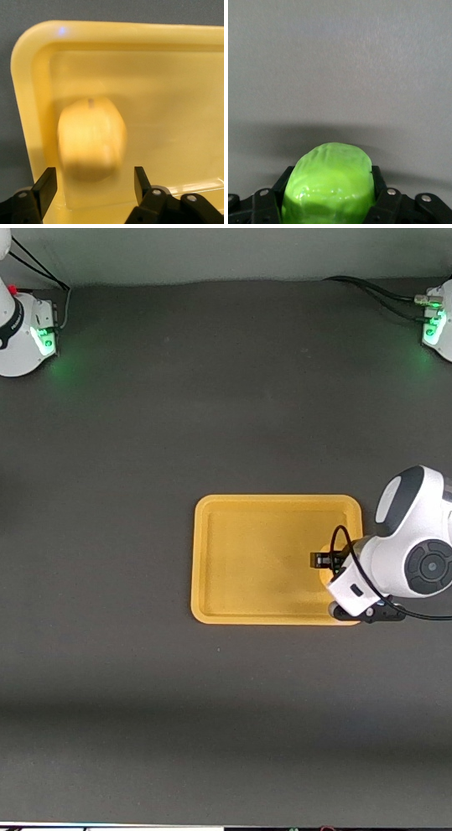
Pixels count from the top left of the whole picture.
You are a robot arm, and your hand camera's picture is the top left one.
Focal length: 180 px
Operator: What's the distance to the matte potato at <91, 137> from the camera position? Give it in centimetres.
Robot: 15.4 cm
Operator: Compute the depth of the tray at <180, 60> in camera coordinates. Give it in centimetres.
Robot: 18.3 cm
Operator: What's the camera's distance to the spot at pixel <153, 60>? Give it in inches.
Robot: 7.0 in
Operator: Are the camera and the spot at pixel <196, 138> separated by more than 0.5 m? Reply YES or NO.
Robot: NO
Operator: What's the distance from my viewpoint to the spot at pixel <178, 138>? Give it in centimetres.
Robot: 22.7 cm
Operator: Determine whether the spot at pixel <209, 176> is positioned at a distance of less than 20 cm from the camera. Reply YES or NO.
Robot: NO
